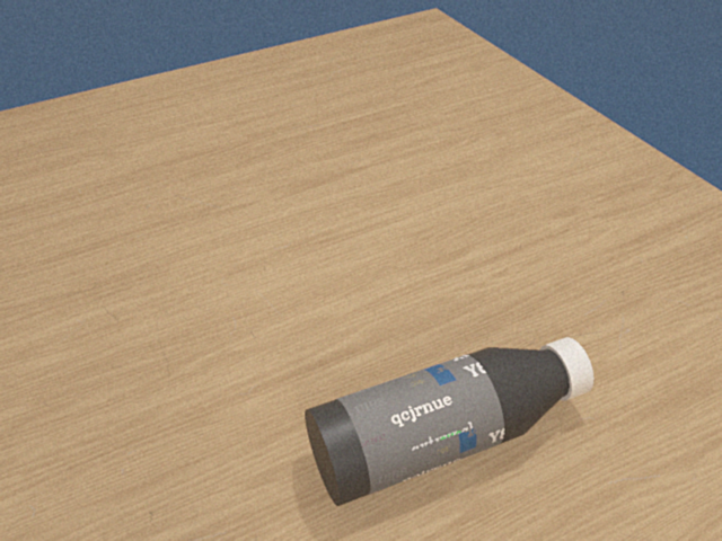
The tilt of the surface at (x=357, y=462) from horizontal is 52 deg.
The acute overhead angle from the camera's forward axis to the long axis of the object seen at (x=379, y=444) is 68 deg.
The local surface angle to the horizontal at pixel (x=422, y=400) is 12 deg.
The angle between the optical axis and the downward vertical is 48 deg.
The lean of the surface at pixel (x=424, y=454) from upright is 17 deg.
